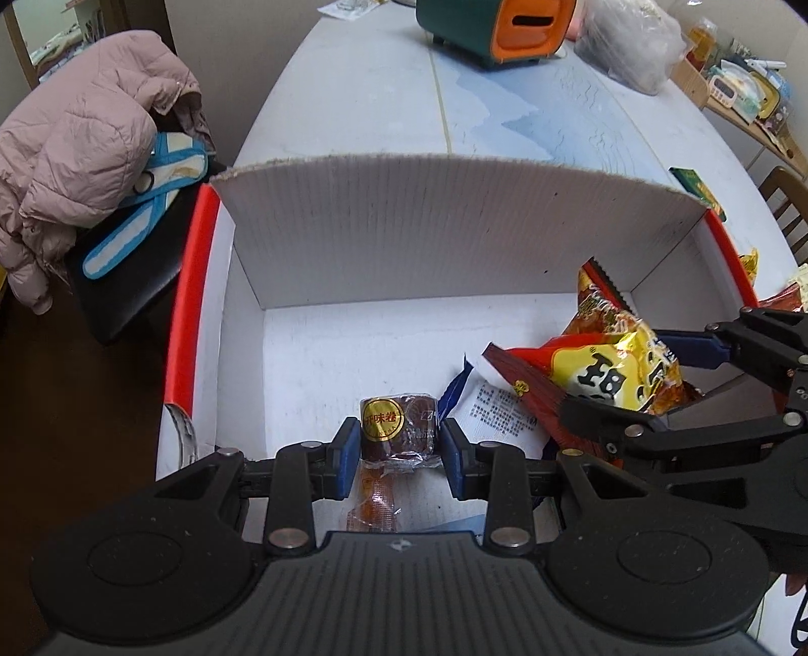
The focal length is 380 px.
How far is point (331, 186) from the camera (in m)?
0.150
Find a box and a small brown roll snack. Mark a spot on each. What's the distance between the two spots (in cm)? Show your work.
Box: at (335, 281), depth: about 20.9 cm
Small brown roll snack: at (399, 427), depth: about 14.8 cm
Offset across the image: about 7.6 cm
Depth offset = 20.9 - 14.8 = 6.1 cm
Distance = sqrt(offset across the image^2 + depth offset^2) = sqrt(7.6^2 + 6.1^2) = 9.7 cm
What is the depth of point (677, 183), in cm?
34.5
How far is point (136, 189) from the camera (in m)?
0.599
